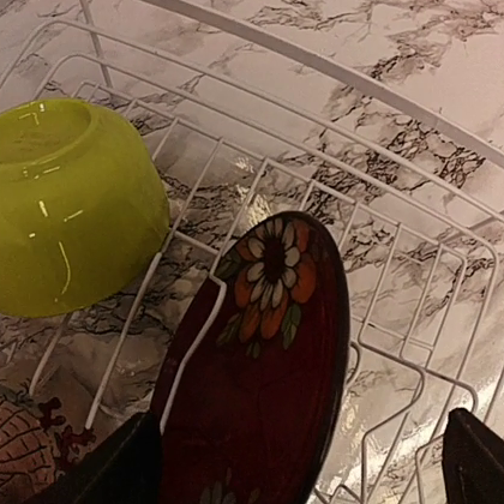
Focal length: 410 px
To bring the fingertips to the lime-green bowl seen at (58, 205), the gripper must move 8.9 centimeters left, 3.9 centimeters up and 5.9 centimeters forward.
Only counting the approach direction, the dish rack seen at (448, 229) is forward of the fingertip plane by 18.1 centimeters.
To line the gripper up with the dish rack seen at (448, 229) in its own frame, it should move 10.4 centimeters right and 2.8 centimeters down.
